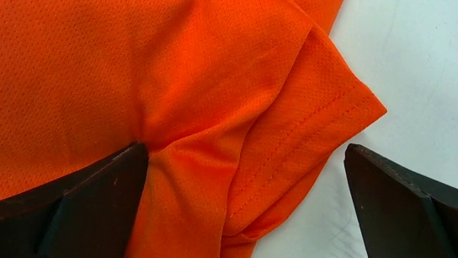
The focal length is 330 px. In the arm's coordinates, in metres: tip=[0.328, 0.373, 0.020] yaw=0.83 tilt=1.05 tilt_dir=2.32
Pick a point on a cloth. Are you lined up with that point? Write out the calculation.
Cloth: pixel (167, 26)
Where the gripper would land if it went straight down: (243, 151)
Offset right in the image ≈ -0.032 m
Offset up in the image ≈ 0.047 m
Image right, in the arm's axes = (cos(yaw), sin(yaw)) = (cos(0.83), sin(0.83)) = (0.675, 0.738)
Image up, in the arm's axes = (-sin(yaw), cos(yaw)) = (-0.738, 0.675)
Move = offset right × image right + offset up × image up = -0.032 × (0.675, 0.738) + 0.047 × (-0.738, 0.675) = (-0.056, 0.008) m
Target = tip + move = (0.328, 0.373) + (-0.056, 0.008) = (0.272, 0.381) m
Length of the move = √((-0.056)² + 0.008²) = 0.057 m
Lined up (within 0.02 m)? 0.057 ≥ 0.02, so no
